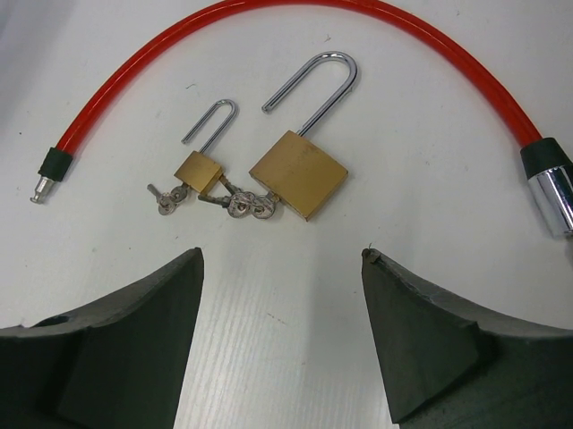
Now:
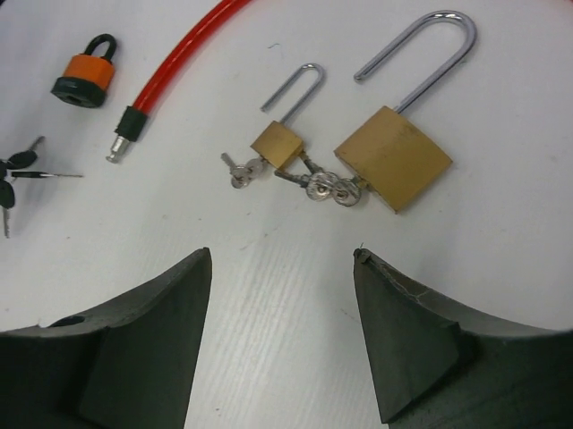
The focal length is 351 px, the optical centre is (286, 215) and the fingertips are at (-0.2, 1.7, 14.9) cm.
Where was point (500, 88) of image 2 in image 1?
[380, 110]
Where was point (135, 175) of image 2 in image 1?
[62, 213]
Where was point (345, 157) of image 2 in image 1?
[258, 177]
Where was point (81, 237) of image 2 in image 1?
[4, 281]
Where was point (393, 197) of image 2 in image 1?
[303, 207]
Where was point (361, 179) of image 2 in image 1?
[274, 194]
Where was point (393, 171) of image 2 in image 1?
[300, 184]
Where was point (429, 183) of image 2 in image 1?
[331, 192]
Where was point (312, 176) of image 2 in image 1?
[232, 196]
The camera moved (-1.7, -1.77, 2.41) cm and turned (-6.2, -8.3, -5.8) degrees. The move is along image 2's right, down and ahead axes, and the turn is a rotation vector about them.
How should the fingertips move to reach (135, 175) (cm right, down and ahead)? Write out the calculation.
Same point in image 1: (62, 213)
Lens distortion: small
Corrected for the turn = (62, 213) rotated by (6.2, 8.3, 5.8) degrees = (129, 158)
Parallax in y = 158 - 175 = -17 px
Pixels from centre = 158 - 215 = -57 px
Depth = (focal length · move down - pixels from centre · move ahead) / parallax = (351 · (-1.77) - (-57) · 2.41) / (-17) = (-621.27 - (-137.37)) / (-17) = -483.9 / (-17) = 28.5 cm
Right of the camera = (x - centre x) · depth / focal length = (135 - 286) · 28.5 / 351 = -12.3 cm
Down from the camera = (y - centre y) · depth / focal length = (175 - 215) · 28.5 / 351 = -3.2 cm
Offset = (right, down, depth) - fingertips = (-12.3, -3.2, 28.5) - (-0.2, 1.7, 14.9) = (-12.1, -4.9, 13.6) cm
Between the fingers? no
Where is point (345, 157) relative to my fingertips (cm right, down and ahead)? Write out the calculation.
Same point in image 1: (258, 177)
Lens distortion: small
Corrected for the turn = (258, 177) rotated by (6.2, 8.3, 5.8) degrees = (315, 138)
Parallax in x = 315 - 345 = -30 px
Pixels from centre = 315 - 286 = 29 px
Depth = (focal length · move right - pixels from centre · move ahead) / parallax = (351 · (-1.7) - 29 · 2.41) / (-30) = (-596.7 - 69.89) / (-30) = -666.59 / (-30) = 22.2 cm
Right of the camera = (x - centre x) · depth / focal length = (345 - 286) · 22.2 / 351 = 3.7 cm
Down from the camera = (y - centre y) · depth / focal length = (157 - 215) · 22.2 / 351 = -3.7 cm
Offset = (right, down, depth) - fingertips = (3.7, -3.7, 22.2) - (-0.2, 1.7, 14.9) = (3.9, -5.4, 7.3) cm
Between the fingers? no
